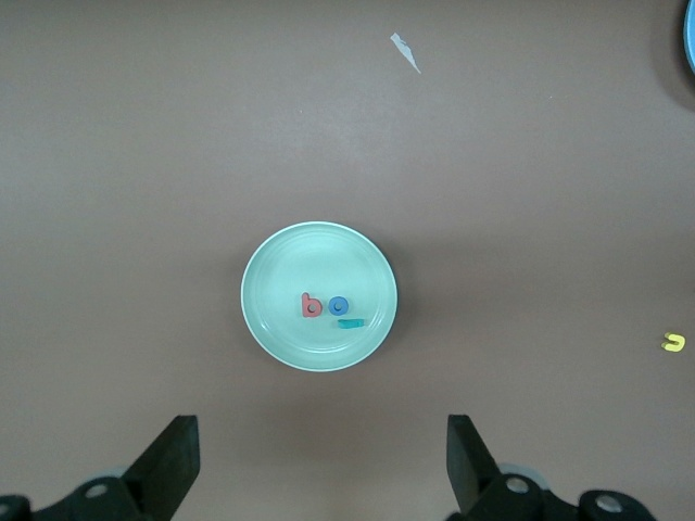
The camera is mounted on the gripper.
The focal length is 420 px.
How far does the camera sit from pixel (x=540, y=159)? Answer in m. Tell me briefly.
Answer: 0.521 metres or so.
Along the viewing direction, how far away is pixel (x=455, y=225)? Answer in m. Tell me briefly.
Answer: Roughly 0.539 metres from the viewpoint.
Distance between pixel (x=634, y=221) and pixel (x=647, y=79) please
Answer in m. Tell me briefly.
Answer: approx 0.171 metres
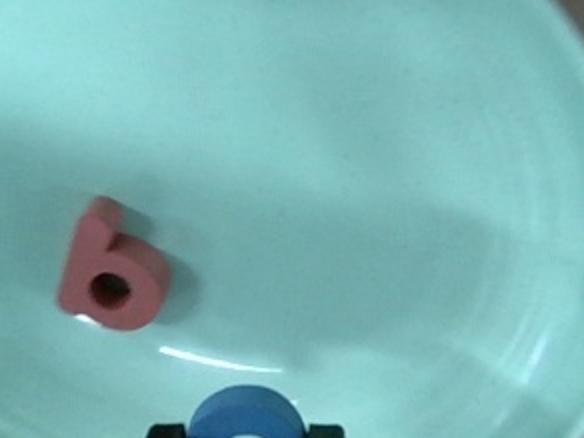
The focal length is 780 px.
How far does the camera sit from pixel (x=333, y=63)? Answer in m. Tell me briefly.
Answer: 0.154 metres or so.
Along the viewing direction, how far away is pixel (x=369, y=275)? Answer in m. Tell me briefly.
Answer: Roughly 0.183 metres from the viewpoint.
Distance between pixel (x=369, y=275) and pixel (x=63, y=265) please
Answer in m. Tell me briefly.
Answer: approx 0.075 metres
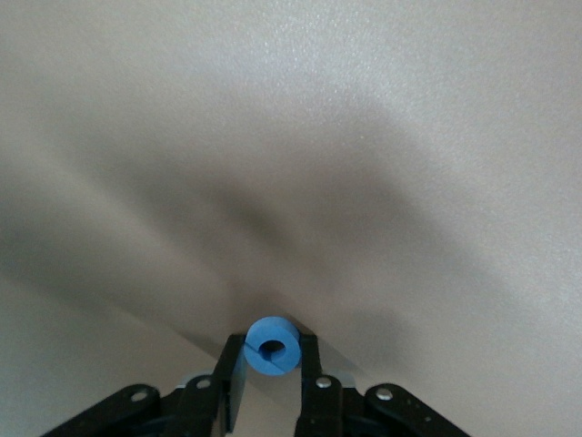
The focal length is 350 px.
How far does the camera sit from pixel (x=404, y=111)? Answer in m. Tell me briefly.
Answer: 0.127 metres or so.
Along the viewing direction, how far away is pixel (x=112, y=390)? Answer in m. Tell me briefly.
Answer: Roughly 0.171 metres from the viewpoint.
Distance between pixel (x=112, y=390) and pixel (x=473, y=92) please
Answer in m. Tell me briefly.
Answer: approx 0.204 metres
